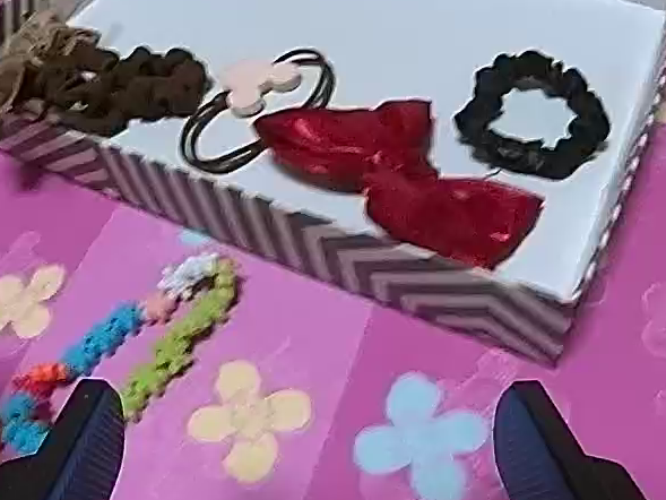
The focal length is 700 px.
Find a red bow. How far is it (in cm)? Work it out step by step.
Position in the image: (363, 151)
Edge pixels: (313, 108), (522, 240)
Apparent span = sqrt((522 - 313)^2 + (240 - 108)^2) = 247 px
True span ≈ 9.3 cm
Distance from the camera = focal length * true span / apparent span = 700 * 9.3 / 247 = 26.4 cm
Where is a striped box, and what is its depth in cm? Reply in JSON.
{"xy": [464, 299], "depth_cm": 20.1}
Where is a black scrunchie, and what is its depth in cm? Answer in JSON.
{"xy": [527, 155], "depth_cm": 25.1}
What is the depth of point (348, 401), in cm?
20.8
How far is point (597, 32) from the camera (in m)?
0.31
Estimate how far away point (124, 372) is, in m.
0.23
